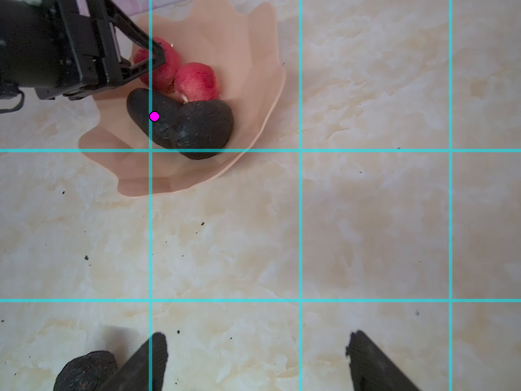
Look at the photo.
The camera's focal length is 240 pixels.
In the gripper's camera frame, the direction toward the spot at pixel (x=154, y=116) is up.
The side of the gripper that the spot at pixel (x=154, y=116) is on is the left.
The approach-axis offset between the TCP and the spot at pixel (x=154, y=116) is 0.223m.
